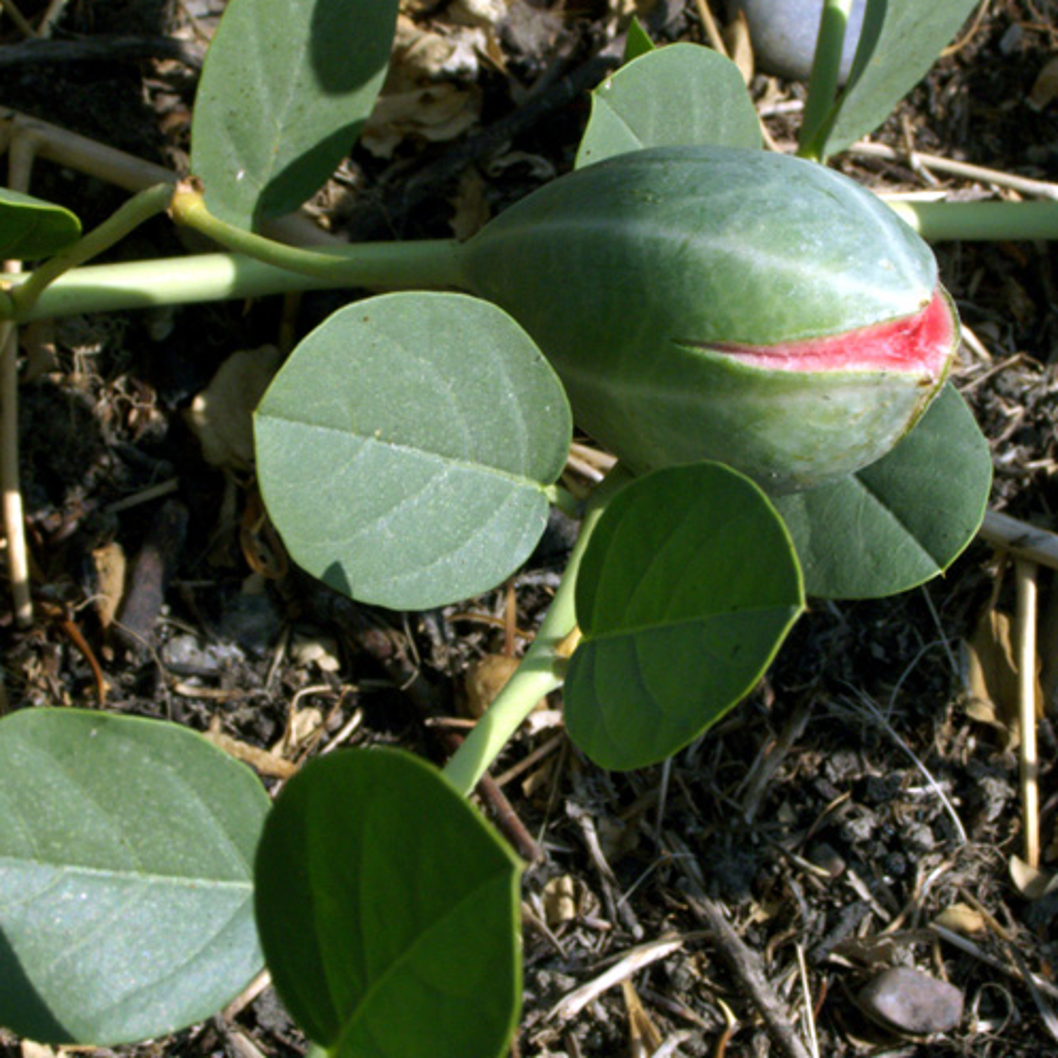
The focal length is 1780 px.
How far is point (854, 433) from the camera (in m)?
0.157
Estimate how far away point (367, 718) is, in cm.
20.8
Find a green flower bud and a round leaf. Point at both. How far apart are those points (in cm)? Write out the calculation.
Green flower bud: pixel (726, 309), depth ≈ 15.5 cm
Round leaf: pixel (77, 875), depth ≈ 14.9 cm
Difference across the image ≈ 7.3 cm
Depth difference = 15.5 − 14.9 = 0.6 cm
Total distance = √(difference across the image² + depth difference²) = √(7.3² + 0.6²) = 7.3 cm
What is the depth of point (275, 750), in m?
0.205
